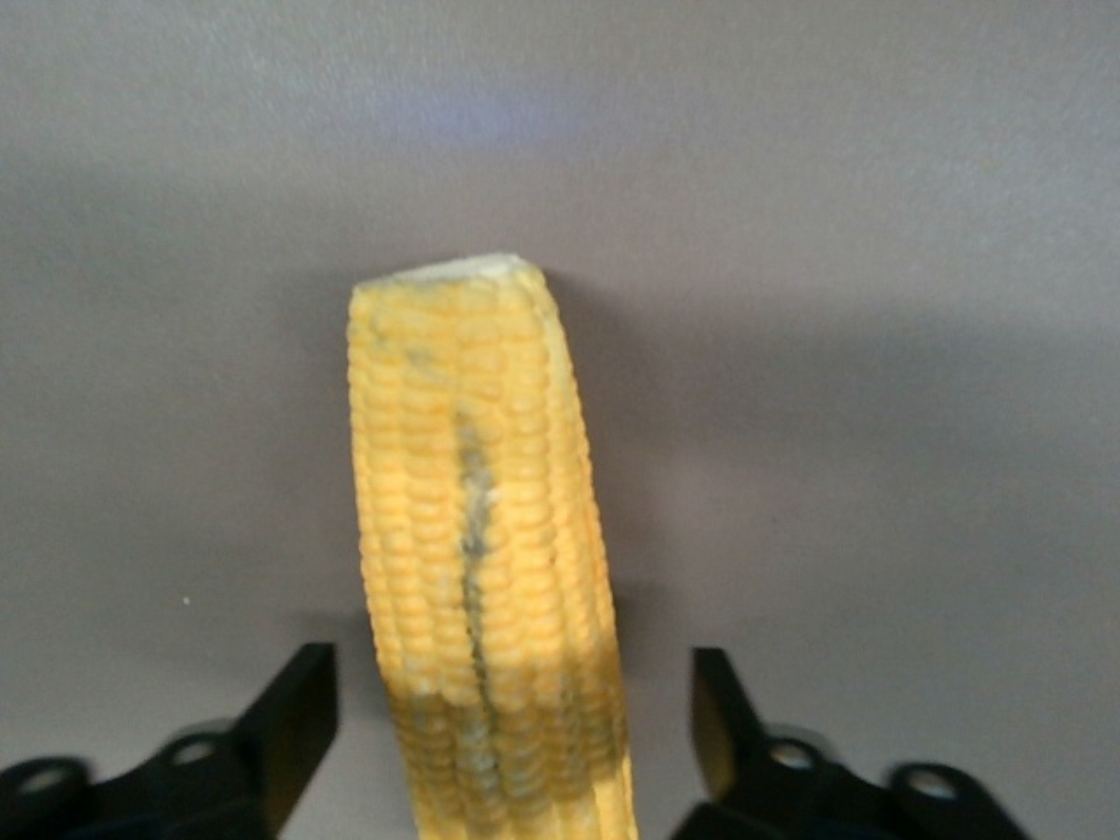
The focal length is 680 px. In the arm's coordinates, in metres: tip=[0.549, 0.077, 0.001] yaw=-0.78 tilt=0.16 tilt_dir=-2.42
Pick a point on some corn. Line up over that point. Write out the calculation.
Corn: pixel (483, 559)
Going straight down, the gripper lands at: (519, 669)
Error right in the image ≈ -0.003 m
Error up in the image ≈ 0.050 m
Image right, in the arm's axes = (cos(yaw), sin(yaw)) = (cos(-0.78), sin(-0.78)) = (0.711, -0.703)
Image up, in the arm's axes = (-sin(yaw), cos(yaw)) = (0.703, 0.711)
Move = error right * image right + error up * image up = -0.003 * (0.711, -0.703) + 0.050 * (0.703, 0.711) = (0.033, 0.038) m
Target = tip + move = (0.549, 0.077) + (0.033, 0.038) = (0.582, 0.115) m
Length of the move = sqrt(0.033^2 + 0.038^2) = 0.050 m
Lined up to begin with (within 0.02 m)? 0.050 >= 0.02, so no
